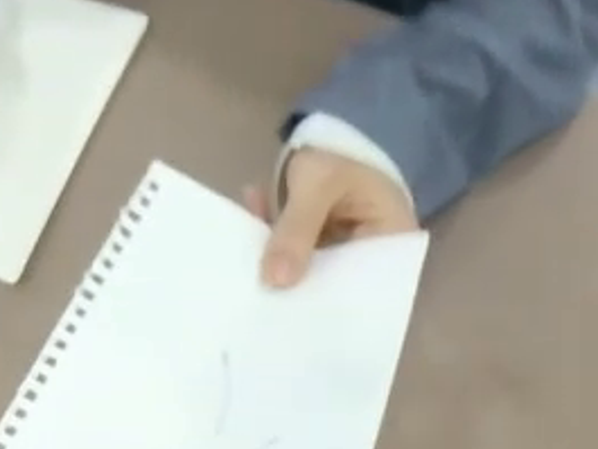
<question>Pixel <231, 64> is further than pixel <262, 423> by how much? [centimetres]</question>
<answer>My estimate is 24.0cm.</answer>
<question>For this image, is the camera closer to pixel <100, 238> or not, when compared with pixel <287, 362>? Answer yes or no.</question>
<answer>No</answer>
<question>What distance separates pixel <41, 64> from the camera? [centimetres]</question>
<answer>About 56.4cm from the camera.</answer>
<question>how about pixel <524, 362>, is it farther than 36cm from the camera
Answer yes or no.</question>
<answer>Yes</answer>
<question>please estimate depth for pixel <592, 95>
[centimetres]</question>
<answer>Pixel <592, 95> sits about 49.3cm away.</answer>
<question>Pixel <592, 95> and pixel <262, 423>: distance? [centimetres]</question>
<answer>Roughly 31.8cm in a straight line.</answer>
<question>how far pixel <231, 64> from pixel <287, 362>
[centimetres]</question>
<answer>The distance is about 27.8cm.</answer>
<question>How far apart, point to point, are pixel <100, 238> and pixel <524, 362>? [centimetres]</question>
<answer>They're about 27.5cm apart.</answer>
